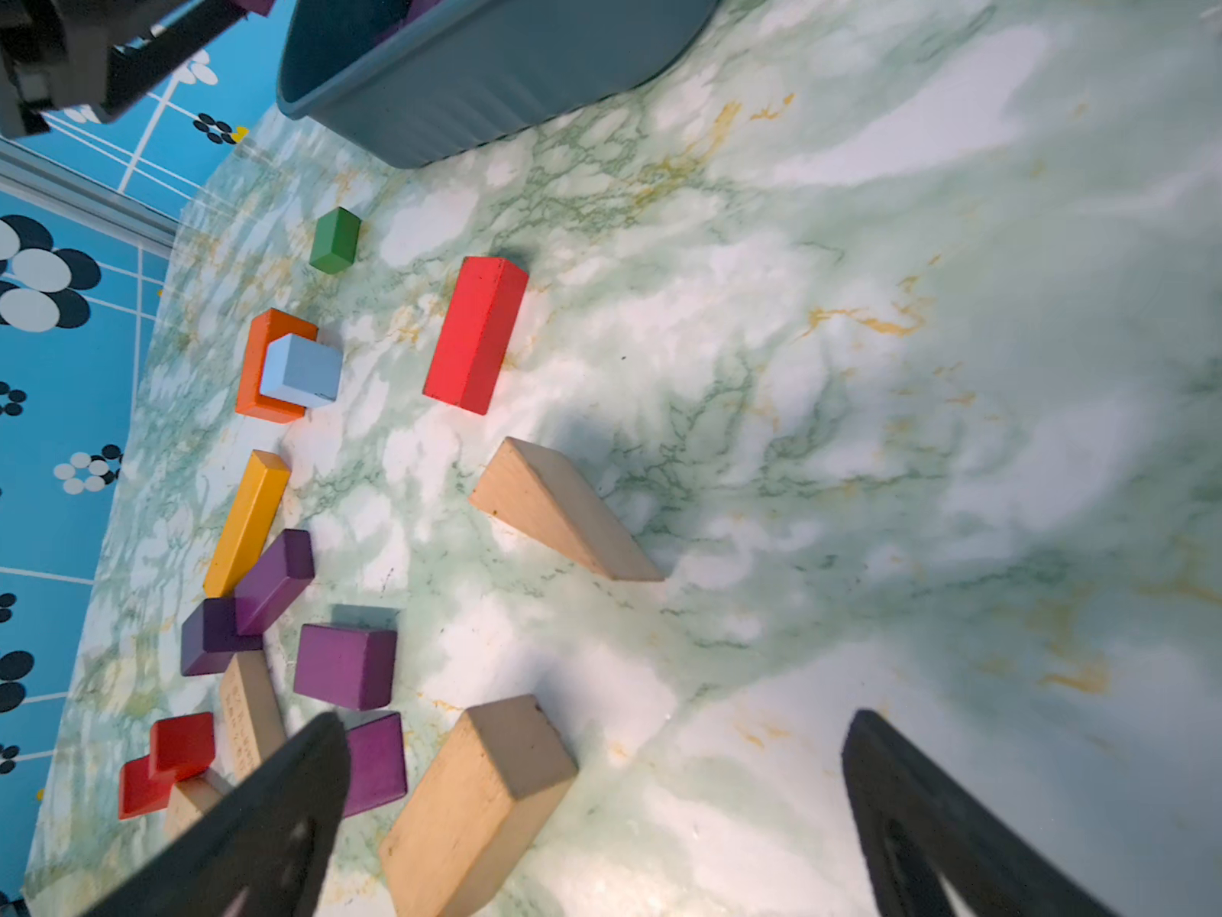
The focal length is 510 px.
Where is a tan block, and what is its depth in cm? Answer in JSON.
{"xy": [499, 778], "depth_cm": 13.8}
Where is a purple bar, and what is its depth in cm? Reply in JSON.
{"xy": [280, 575], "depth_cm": 26.7}
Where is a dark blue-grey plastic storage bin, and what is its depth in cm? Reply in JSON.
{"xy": [484, 68], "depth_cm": 19.7}
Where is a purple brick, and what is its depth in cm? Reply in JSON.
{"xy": [347, 660], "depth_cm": 21.5}
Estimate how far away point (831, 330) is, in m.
0.140
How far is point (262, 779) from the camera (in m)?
0.076
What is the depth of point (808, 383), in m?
0.141
